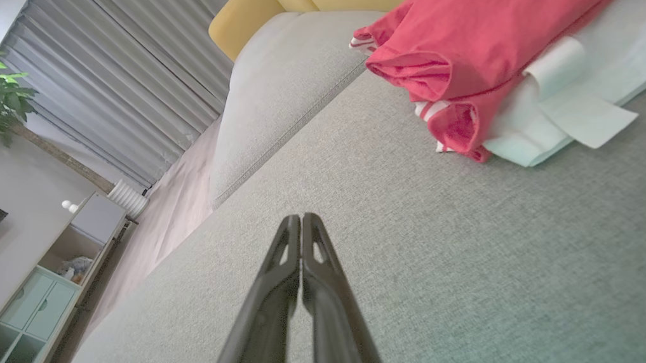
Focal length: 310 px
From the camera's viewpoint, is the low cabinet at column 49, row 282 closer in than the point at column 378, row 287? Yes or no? No
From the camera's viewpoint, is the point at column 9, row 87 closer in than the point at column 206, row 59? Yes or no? Yes
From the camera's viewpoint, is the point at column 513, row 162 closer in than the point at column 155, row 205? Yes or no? Yes
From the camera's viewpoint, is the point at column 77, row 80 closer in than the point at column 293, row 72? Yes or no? No
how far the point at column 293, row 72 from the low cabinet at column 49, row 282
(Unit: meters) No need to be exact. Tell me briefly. Looks like 2.2m.
